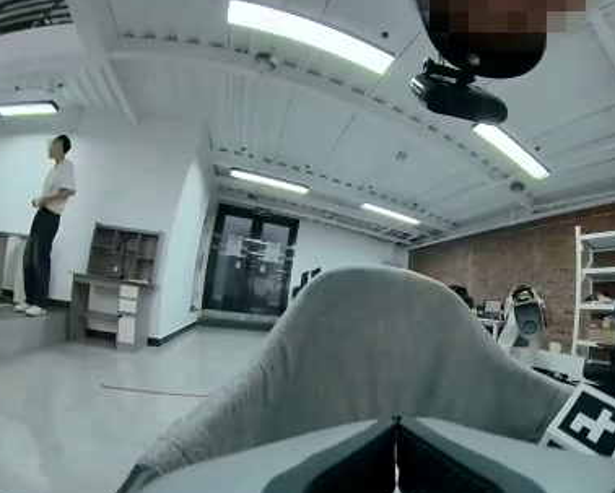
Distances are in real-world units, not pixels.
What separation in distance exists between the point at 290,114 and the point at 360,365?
329.7 centimetres

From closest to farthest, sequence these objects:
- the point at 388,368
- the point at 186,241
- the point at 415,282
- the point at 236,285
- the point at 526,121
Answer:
the point at 388,368
the point at 415,282
the point at 526,121
the point at 186,241
the point at 236,285

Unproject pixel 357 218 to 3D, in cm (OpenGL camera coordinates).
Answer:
(98.4, 58.0, -499.3)

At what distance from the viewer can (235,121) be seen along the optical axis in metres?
3.353

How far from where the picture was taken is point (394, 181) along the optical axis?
400.2 centimetres

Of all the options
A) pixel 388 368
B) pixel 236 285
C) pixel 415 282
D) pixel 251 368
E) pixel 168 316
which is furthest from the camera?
pixel 236 285

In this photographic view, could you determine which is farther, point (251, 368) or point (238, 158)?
point (238, 158)

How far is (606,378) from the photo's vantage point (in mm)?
632

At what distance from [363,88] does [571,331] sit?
4084 mm

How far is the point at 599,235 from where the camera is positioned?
4.909ft

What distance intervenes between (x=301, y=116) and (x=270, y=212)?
2.378m

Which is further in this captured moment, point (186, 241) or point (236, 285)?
point (236, 285)

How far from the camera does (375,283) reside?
0.345 m

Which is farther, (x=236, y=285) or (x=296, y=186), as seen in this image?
(x=236, y=285)

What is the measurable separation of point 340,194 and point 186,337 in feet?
11.197

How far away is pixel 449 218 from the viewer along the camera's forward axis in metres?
4.687

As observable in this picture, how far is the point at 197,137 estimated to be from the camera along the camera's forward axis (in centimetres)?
333.7

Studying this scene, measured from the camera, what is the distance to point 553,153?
198.6 centimetres

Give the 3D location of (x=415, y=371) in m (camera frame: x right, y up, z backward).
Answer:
(0.148, -0.180, -0.294)

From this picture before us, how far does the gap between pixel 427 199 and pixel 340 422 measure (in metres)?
4.681

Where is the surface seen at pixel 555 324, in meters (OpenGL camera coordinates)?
(3.471, -0.998, -2.169)

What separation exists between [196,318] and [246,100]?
3743 mm

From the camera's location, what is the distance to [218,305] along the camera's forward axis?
472.6 cm
